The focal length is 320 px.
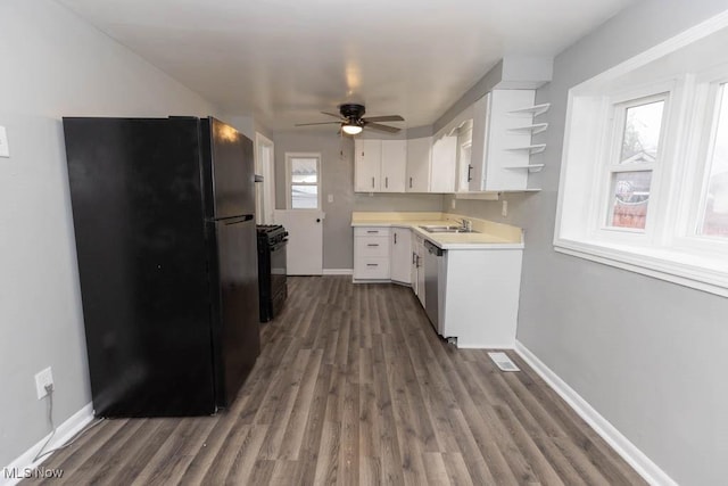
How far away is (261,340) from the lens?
290cm

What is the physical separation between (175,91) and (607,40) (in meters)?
3.12

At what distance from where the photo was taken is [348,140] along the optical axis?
501 centimetres

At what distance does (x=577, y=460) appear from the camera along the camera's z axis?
5.24ft

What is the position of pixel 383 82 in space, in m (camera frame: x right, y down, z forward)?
(0.17, -1.39, 2.82)

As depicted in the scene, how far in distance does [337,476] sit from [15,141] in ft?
6.77

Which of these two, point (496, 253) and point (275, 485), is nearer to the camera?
point (275, 485)

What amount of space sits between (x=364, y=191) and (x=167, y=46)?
123 inches

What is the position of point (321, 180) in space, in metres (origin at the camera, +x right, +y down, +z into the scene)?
(-0.67, -0.98, 5.07)

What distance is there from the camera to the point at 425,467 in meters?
1.54

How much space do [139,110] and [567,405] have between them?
3.46 metres

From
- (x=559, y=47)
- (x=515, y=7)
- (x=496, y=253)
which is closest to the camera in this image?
(x=515, y=7)

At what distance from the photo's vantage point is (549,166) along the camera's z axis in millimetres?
2312

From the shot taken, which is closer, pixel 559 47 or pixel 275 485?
pixel 275 485

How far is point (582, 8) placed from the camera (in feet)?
5.55

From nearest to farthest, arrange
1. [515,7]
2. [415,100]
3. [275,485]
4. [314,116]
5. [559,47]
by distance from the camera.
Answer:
1. [275,485]
2. [515,7]
3. [559,47]
4. [415,100]
5. [314,116]

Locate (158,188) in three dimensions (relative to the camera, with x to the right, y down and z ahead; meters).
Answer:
(-1.07, -0.28, 1.69)

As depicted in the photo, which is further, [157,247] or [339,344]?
[339,344]

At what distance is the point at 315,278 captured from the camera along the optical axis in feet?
16.7

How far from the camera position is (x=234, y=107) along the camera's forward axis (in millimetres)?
3637

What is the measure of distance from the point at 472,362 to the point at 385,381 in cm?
76

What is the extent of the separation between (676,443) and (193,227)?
8.04ft

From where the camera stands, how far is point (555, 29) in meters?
1.91
